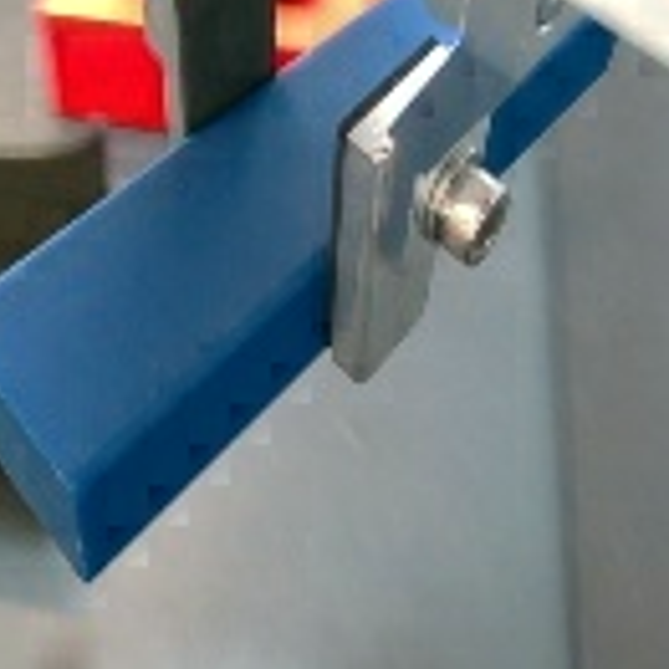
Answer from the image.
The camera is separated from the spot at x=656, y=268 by 41cm.
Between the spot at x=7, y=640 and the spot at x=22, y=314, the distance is 20cm.
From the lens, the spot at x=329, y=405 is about 35cm away.
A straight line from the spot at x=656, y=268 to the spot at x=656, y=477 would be 10cm long.
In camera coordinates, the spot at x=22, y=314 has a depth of 11cm.
